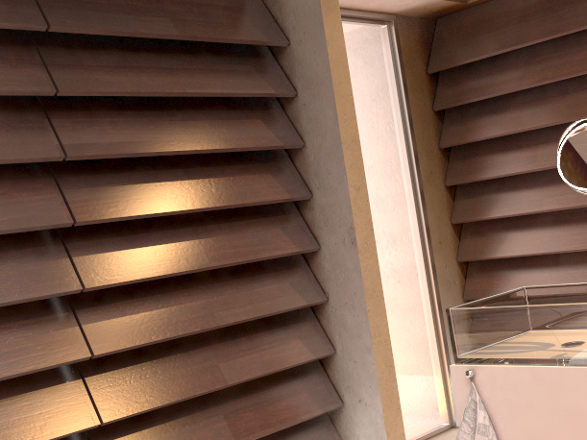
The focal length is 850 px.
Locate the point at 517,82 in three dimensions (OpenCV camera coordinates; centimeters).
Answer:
(103, -63, 391)

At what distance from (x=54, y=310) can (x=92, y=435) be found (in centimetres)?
38

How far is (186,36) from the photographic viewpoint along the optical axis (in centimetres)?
277

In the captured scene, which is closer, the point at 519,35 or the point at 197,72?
the point at 197,72

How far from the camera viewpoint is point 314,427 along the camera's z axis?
10.1 ft

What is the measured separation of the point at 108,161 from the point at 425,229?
6.28ft

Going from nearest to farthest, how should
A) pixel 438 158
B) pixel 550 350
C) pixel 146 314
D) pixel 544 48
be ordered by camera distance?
pixel 550 350
pixel 146 314
pixel 544 48
pixel 438 158

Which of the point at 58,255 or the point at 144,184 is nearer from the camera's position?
the point at 58,255

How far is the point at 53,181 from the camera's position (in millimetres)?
2456

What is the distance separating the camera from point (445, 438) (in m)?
3.93

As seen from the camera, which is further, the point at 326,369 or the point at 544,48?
the point at 544,48

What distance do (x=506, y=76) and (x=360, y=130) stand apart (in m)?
0.74

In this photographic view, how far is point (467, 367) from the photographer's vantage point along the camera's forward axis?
1.90 meters

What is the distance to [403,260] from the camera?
3.99m

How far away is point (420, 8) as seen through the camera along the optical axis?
4.07 meters

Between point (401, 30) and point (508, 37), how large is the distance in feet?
1.71

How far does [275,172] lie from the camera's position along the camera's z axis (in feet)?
10.0

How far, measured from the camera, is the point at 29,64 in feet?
7.91

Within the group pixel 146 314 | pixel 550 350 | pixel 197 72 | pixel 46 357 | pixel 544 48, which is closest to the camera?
pixel 550 350

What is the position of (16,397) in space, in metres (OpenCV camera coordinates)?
(-0.75, 0.48, 2.31)

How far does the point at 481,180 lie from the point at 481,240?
0.99 feet

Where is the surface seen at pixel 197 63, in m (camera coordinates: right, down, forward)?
(-0.33, -0.53, 2.87)

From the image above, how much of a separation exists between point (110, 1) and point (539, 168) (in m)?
2.13
